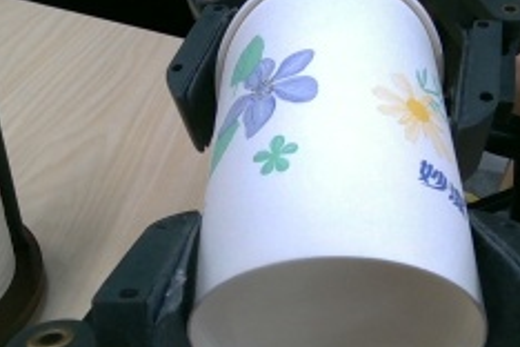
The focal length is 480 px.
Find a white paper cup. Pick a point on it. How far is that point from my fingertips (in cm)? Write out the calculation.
Where the fingertips would meet: pixel (325, 248), depth ≈ 11.4 cm
White paper cup: pixel (338, 321), depth ≈ 7.8 cm
Forward = object depth − fingertip depth = 7.8 − 11.4 = -3.6 cm
Right of the fingertips ≈ -0.1 cm
Down from the fingertips ≈ 1.0 cm
Straight-line distance = √(forward² + right² + down²) = √((-3.6)² + (-0.1)² + 1.0²) = 3.7 cm
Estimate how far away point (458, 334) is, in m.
0.080
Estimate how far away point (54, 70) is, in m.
0.397
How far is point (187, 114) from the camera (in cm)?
13.4
